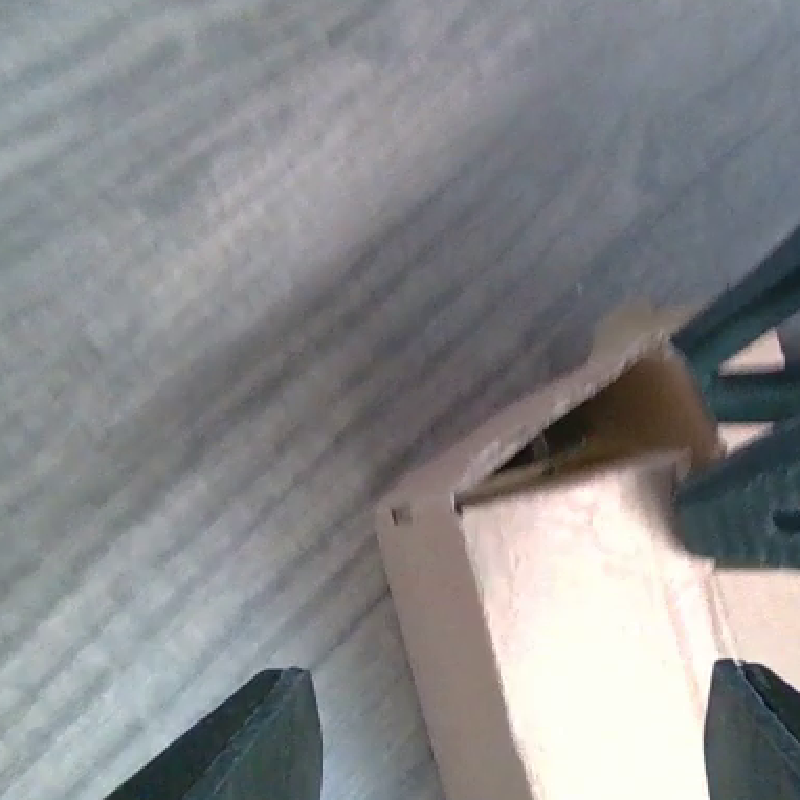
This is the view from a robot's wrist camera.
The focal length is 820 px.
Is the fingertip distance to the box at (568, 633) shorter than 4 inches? Yep.
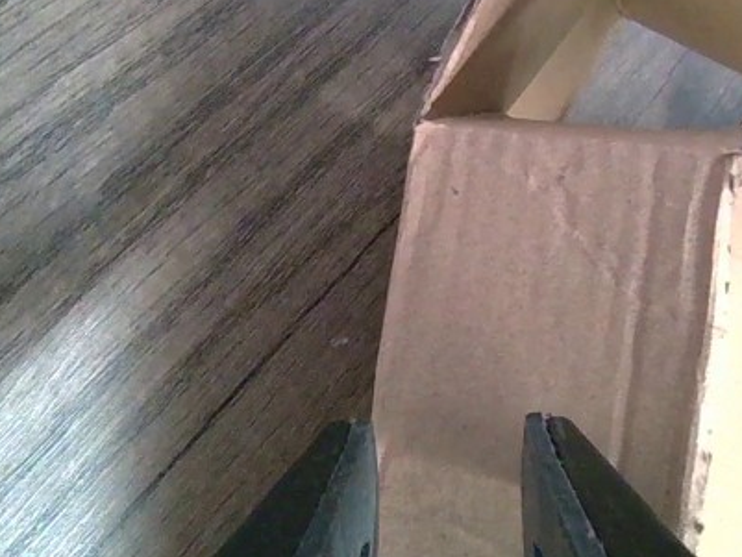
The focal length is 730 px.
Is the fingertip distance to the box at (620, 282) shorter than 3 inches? Yep.
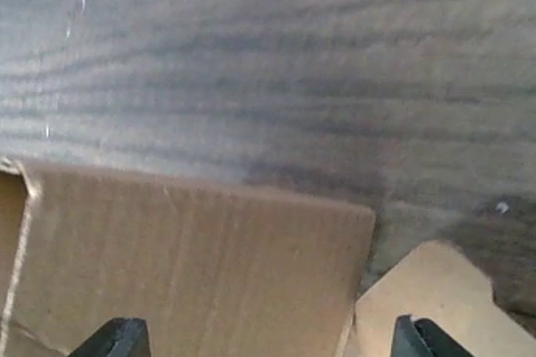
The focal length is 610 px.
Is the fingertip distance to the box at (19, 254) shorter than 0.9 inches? Nope.
